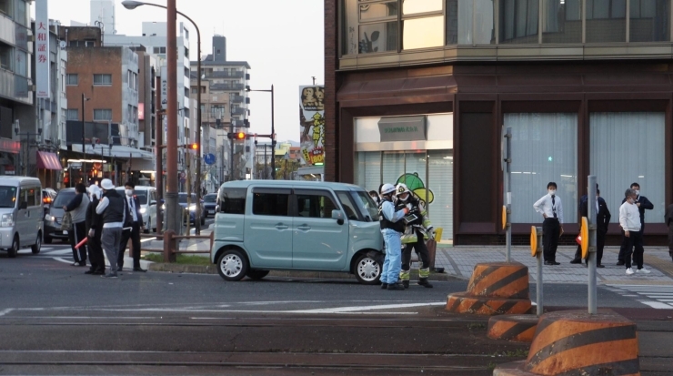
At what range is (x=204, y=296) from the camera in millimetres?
14992

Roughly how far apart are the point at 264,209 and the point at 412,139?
11.2 m

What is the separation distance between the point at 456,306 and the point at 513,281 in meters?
0.85

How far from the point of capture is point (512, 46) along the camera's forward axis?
88.6 feet

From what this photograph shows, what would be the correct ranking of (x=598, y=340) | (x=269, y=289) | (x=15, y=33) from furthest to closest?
(x=15, y=33)
(x=269, y=289)
(x=598, y=340)

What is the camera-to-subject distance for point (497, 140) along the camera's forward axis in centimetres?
2709

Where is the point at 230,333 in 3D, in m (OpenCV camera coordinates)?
(-1.13, 1.55, 10.70)

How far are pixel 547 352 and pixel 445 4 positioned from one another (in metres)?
21.4

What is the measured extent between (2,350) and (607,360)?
223 inches

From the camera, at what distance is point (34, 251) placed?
87.0 ft

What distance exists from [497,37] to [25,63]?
37745 millimetres

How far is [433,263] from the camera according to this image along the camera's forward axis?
787 inches

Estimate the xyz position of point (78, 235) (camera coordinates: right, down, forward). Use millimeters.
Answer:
(-5566, 1021, 21719)

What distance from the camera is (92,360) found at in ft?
29.6

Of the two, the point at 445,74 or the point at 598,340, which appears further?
the point at 445,74

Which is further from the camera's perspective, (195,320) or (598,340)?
(195,320)

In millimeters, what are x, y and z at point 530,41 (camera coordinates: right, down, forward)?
(5265, -3971, 27281)

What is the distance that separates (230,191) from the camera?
58.9 ft

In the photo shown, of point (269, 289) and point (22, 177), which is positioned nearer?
point (269, 289)

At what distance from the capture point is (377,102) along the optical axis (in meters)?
28.7

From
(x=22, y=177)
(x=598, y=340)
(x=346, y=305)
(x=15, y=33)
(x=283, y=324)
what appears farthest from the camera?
(x=15, y=33)

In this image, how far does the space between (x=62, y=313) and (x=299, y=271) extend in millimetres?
7043

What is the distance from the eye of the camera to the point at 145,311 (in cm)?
1266
